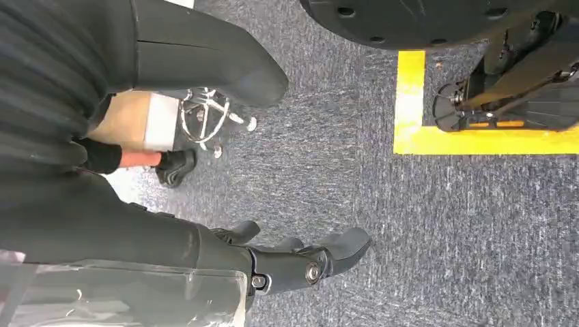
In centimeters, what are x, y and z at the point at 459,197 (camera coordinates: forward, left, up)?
(61.0, -35.4, -6.7)

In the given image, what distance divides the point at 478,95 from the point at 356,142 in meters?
0.346

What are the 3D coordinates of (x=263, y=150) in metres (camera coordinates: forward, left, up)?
(1.023, 0.090, 0.052)

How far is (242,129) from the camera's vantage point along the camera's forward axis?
1.109 metres

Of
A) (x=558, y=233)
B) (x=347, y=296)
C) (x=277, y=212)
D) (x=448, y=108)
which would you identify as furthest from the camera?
(x=277, y=212)

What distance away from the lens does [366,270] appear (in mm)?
735

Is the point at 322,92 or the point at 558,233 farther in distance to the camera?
the point at 322,92

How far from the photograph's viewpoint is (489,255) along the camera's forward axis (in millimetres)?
567

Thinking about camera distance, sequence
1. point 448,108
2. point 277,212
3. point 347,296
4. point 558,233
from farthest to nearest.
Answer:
1. point 277,212
2. point 347,296
3. point 448,108
4. point 558,233

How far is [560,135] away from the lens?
20.16 inches

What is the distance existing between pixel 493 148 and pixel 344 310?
52.0cm

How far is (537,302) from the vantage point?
515 millimetres

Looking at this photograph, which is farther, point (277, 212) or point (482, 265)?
point (277, 212)

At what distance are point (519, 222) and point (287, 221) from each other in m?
0.580

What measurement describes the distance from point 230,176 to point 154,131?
0.595 m

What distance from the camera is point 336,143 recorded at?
0.828m

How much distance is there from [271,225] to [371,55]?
591 mm

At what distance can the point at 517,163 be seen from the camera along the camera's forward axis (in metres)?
0.549

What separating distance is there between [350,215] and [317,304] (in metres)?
0.270

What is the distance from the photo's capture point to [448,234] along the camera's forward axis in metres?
0.619

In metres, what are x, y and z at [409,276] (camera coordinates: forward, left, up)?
(0.665, -0.271, -0.251)

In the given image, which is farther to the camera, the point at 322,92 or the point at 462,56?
the point at 322,92

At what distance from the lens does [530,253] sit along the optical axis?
1.725 ft
